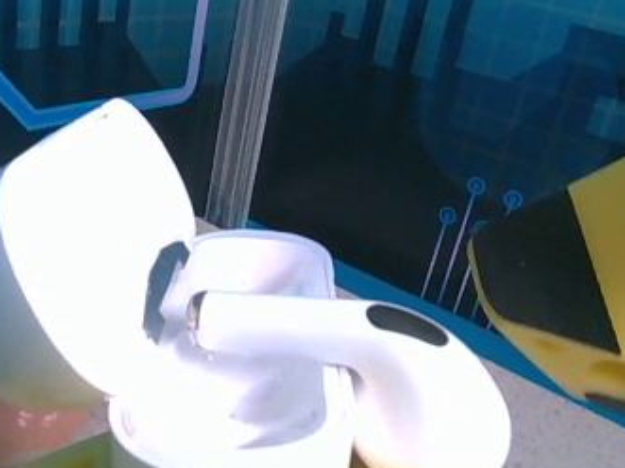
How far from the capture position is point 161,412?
0.073m

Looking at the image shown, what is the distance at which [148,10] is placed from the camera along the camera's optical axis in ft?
2.192

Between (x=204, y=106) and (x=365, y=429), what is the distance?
747 millimetres

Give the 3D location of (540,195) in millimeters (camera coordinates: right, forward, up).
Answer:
(207, 703, 36)

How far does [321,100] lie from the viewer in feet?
2.605

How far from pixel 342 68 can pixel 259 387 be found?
722 mm

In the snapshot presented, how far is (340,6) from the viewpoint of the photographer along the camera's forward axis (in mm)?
754

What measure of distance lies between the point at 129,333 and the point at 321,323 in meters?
0.021

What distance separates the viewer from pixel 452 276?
2.526 ft

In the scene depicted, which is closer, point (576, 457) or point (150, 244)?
point (150, 244)

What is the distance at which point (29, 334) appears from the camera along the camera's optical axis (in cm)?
7.0

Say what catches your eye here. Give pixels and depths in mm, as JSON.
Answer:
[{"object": "white earbud", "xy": [384, 370], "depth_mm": 74}]

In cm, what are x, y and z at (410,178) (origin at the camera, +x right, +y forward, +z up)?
(9.8, 76.5, 5.7)

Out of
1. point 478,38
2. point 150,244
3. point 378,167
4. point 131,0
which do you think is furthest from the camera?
point 378,167

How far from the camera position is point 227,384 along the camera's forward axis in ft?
0.254

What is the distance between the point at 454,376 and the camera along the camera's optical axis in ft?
0.248

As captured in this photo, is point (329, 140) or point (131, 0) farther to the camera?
point (329, 140)

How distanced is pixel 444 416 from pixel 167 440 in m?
0.027
